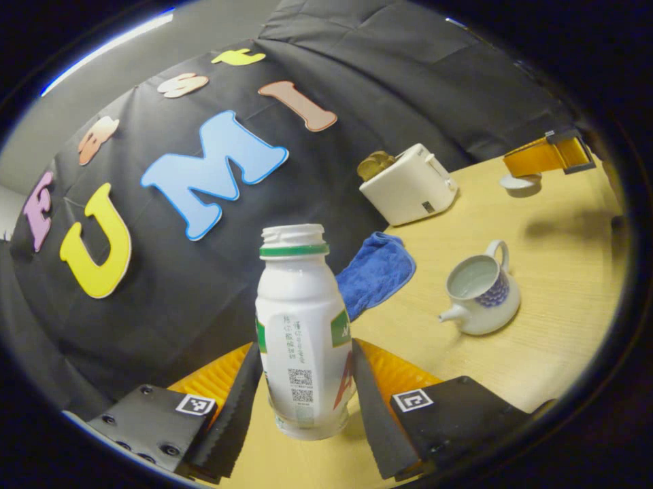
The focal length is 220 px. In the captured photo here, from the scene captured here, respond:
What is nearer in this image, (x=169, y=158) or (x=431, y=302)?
(x=431, y=302)

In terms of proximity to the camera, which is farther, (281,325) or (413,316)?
(413,316)

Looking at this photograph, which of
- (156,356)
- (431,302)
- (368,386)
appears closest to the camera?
(368,386)

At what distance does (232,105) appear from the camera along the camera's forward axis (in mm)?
534

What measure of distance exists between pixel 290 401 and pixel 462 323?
16.7 cm

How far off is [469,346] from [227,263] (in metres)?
0.531

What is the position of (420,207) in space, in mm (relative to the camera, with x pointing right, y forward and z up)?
(219, 464, 96)

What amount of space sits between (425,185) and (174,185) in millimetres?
635

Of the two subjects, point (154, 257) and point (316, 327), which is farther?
point (154, 257)

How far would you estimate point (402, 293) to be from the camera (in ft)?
1.103

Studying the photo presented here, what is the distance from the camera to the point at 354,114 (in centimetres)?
65.1

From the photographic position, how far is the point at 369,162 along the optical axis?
1.601 feet

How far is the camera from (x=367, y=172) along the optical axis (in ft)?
1.700

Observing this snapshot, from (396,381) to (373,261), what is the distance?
15.17 inches

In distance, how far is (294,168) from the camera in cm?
57.5

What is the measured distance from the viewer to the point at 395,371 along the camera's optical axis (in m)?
0.090

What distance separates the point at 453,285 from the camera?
17.8cm

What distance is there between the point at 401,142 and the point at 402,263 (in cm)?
53.5

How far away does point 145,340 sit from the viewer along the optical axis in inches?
16.11

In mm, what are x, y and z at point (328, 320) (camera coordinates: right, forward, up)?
(2, 98, -41)

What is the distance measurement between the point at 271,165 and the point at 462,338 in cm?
59.7

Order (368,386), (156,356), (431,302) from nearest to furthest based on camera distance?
1. (368,386)
2. (431,302)
3. (156,356)

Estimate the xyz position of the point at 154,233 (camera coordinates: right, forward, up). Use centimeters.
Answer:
(-46.5, 45.6, 3.6)
